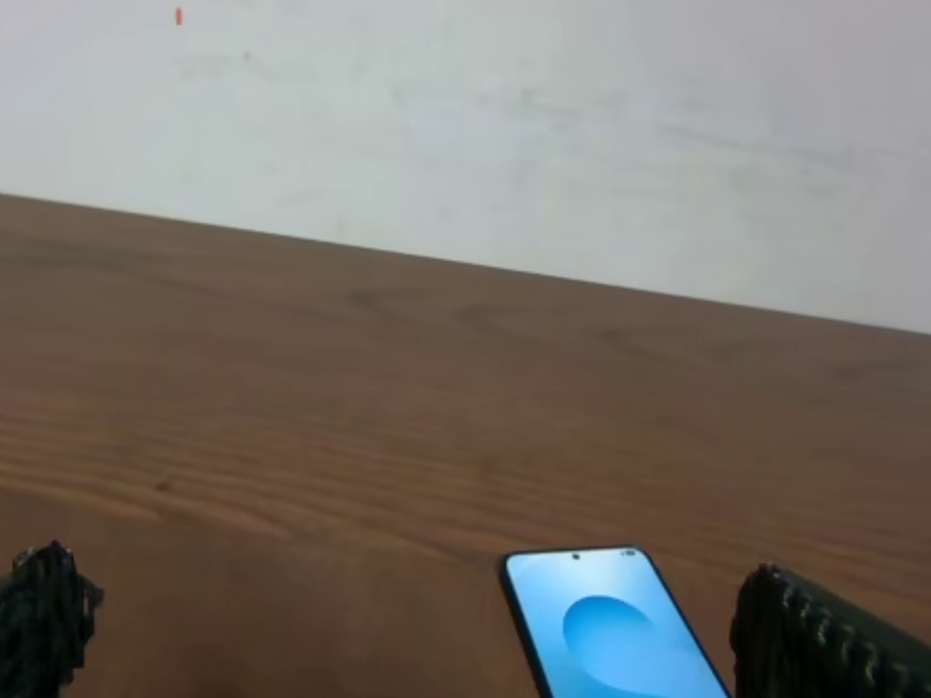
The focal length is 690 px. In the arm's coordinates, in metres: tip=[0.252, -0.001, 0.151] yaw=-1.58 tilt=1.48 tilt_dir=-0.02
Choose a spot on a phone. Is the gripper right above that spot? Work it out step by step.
Phone: at (623, 669)
Spot straight below the gripper: below the picture
Gap right in the picture ≈ 0.110 m
Gap up in the picture ≈ 0.107 m
Picture right, in the arm's axes = (cos(yaw), sin(yaw)) = (cos(-1.58), sin(-1.58)) = (-0.009, -1.000)
Picture up, in the arm's axes = (-sin(yaw), cos(yaw)) = (1.000, -0.009)
Move = gap right × picture right + gap up × picture up = 0.110 × (-0.009, -1.000) + 0.107 × (1.000, -0.009) = (0.106, -0.111) m
Goal = tip + move = (0.252, -0.001) + (0.106, -0.111) = (0.358, -0.112) m
Distance to move = √(0.106² + (-0.111)²) = 0.153 m
Lined up (within 0.02 m)? 0.153 ≥ 0.02, so no
